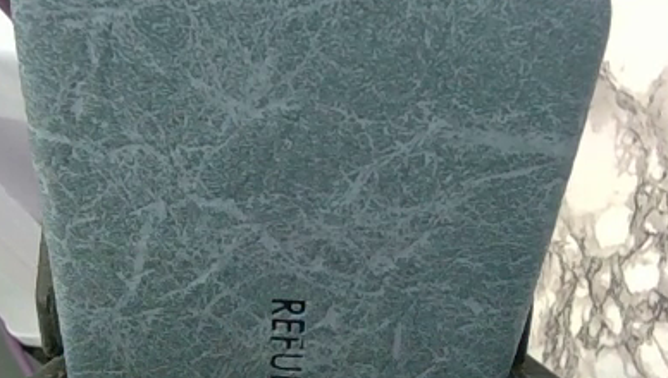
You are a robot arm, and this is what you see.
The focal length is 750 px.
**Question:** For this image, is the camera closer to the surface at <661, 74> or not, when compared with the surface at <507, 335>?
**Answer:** No

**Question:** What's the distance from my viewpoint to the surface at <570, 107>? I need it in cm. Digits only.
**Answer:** 8.6

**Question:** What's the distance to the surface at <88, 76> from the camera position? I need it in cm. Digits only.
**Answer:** 8.4

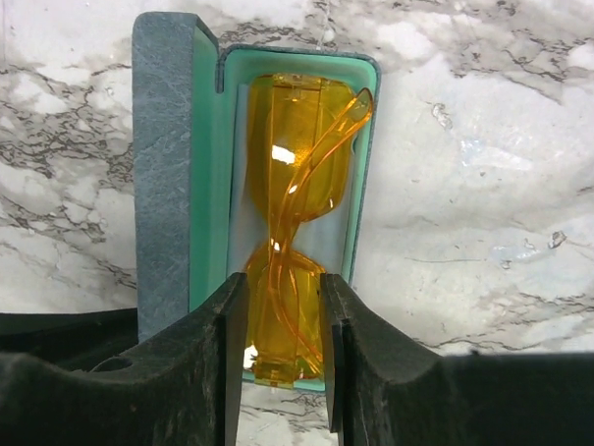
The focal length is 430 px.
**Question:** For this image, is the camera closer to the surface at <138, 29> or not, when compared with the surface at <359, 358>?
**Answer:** No

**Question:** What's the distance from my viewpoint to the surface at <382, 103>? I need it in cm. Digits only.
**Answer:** 18.9

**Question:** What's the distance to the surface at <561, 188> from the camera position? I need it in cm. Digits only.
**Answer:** 18.8

